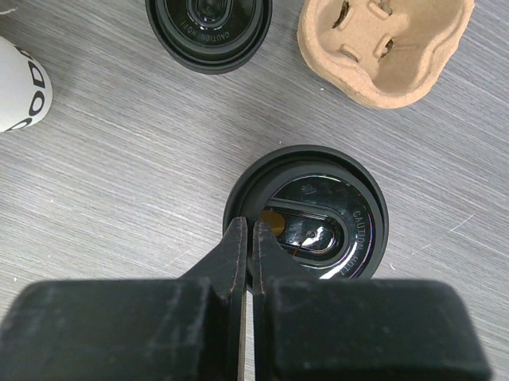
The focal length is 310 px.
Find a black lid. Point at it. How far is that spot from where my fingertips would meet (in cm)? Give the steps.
Where the fingertips would meet: pixel (249, 227), depth ≈ 14.9 cm
Black lid: pixel (212, 36), depth ≈ 21.4 cm
Forward = object depth - fingertip depth = 21.4 - 14.9 = 6.5 cm
Right of the fingertips ≈ -2.7 cm
Down from the fingertips ≈ -12.5 cm
Distance = sqrt(forward^2 + right^2 + down^2) = sqrt(6.5^2 + (-2.7)^2 + (-12.5)^2) = 14.3 cm
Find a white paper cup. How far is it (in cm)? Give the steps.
Pixel: (25, 85)
Edges: (26, 51), (26, 127)
Size in pixels = 127 - 51 = 76 px
Actual size ≈ 5.3 cm
Depth = focal length * actual size / size in pixels = 310 * 5.3 / 76 = 21.6 cm
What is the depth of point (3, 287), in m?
0.268
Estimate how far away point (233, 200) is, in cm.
15.6
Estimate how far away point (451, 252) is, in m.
0.309
